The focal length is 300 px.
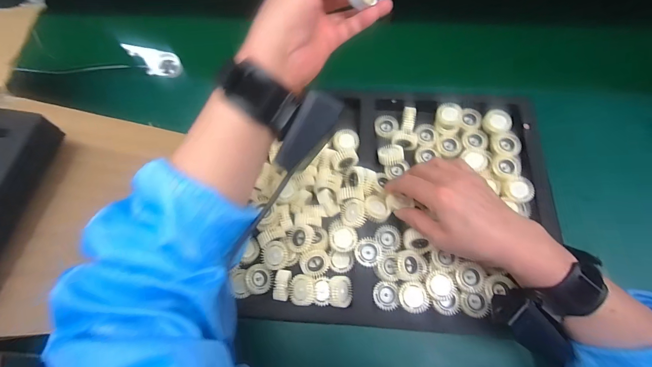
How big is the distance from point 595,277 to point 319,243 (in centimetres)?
25.2

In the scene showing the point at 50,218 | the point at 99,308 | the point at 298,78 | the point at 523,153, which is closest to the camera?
the point at 99,308

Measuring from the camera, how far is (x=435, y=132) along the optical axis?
408 millimetres

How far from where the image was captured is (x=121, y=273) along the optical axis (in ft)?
0.64

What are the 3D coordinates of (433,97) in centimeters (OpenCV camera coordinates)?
(14.9, -12.0, 42.1)

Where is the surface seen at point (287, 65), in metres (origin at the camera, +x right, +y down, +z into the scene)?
(-0.029, -0.088, 0.227)

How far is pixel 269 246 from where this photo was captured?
0.34m

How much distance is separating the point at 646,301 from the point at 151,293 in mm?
425

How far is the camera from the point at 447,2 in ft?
3.78

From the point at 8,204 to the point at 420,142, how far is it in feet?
1.41

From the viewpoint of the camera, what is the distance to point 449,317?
32.0 cm

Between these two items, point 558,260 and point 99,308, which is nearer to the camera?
point 99,308

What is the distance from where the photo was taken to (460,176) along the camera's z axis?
0.978 feet

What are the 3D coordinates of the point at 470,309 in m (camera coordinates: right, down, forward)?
(0.155, 0.136, 0.327)

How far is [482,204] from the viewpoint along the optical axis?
280mm

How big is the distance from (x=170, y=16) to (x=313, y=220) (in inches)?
101.09

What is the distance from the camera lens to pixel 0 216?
0.25 m

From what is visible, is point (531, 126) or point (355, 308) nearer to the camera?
point (355, 308)

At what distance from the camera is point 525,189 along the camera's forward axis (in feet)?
1.18

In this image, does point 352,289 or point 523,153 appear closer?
point 352,289

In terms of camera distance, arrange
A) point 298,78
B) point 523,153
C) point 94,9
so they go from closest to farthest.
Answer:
point 298,78 → point 523,153 → point 94,9

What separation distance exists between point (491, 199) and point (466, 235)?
4.6 cm

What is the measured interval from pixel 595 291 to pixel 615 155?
717 mm
